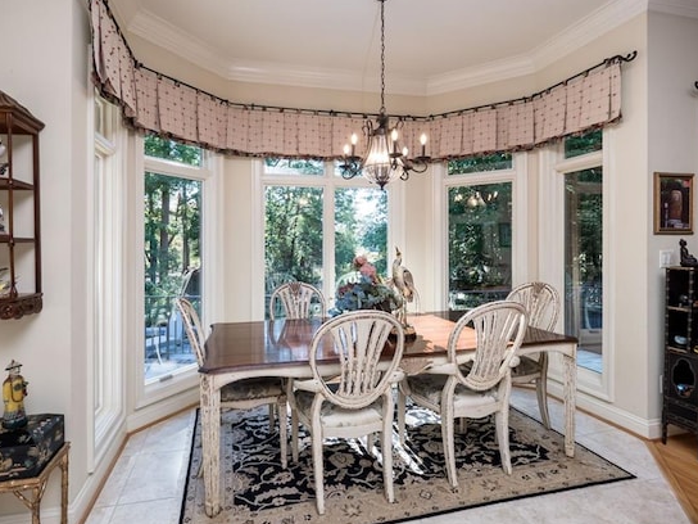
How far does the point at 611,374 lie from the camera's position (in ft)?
10.5

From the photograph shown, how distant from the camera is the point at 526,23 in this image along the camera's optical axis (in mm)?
3309

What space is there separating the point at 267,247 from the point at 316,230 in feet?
1.79

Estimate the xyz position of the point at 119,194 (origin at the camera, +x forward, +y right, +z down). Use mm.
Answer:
(2814, -1624, -478)

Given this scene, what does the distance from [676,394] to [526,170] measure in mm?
2220

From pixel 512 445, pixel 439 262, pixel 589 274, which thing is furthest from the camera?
pixel 439 262

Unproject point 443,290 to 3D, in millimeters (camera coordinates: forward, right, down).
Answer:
(4395, 1022, 313)

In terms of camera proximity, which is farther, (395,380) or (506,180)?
(506,180)

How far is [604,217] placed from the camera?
327 centimetres

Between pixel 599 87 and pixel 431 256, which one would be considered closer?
pixel 599 87

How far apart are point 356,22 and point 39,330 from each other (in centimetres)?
303

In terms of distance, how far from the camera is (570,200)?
12.2ft

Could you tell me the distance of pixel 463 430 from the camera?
118 inches

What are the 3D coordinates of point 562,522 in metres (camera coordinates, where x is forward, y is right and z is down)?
(2.04, 1.07, 1.30)

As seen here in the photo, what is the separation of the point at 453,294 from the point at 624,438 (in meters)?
1.93

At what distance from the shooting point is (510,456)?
2568mm

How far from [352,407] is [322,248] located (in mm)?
2303

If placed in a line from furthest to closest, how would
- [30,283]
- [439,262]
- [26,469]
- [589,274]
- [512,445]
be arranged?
[439,262] > [589,274] > [512,445] > [30,283] > [26,469]

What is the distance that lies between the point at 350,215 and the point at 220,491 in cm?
286

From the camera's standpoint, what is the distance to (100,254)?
2788mm

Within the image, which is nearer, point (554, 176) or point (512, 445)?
point (512, 445)

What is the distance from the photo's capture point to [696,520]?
6.75ft

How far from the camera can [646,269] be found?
2936 millimetres
